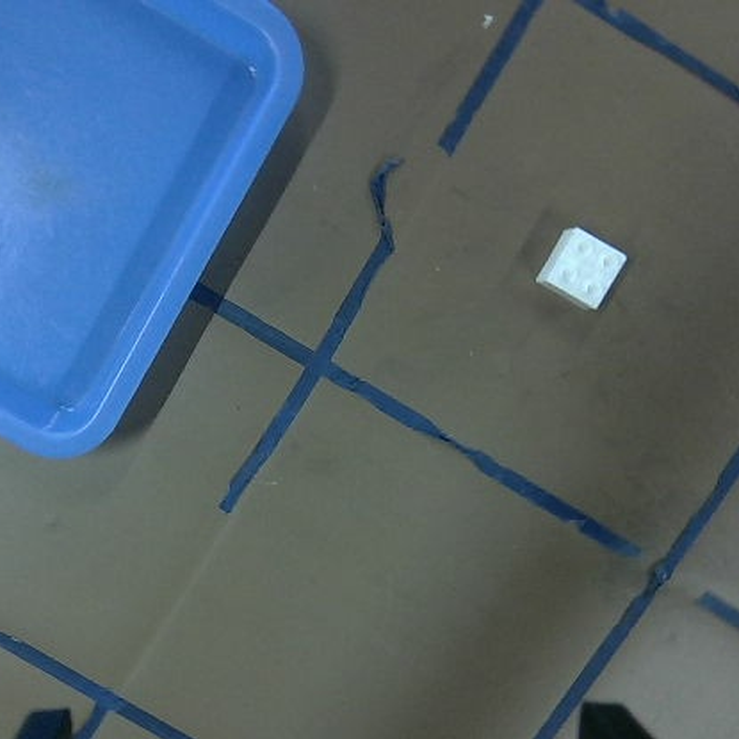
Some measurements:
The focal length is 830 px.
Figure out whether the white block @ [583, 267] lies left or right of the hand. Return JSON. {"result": "right"}
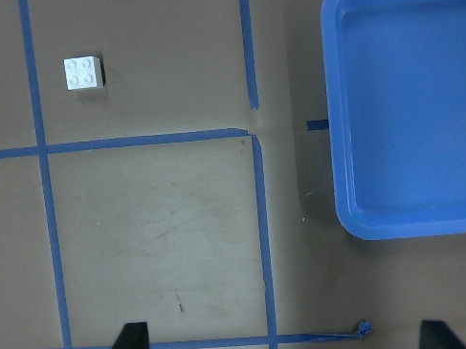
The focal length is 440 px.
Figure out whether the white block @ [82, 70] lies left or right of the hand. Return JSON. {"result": "left"}
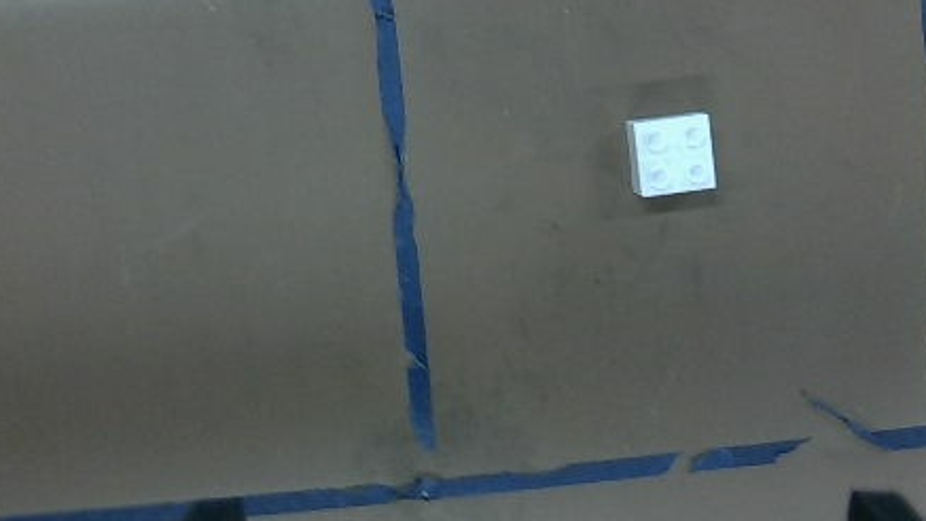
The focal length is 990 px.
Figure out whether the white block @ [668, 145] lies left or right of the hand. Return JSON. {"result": "right"}
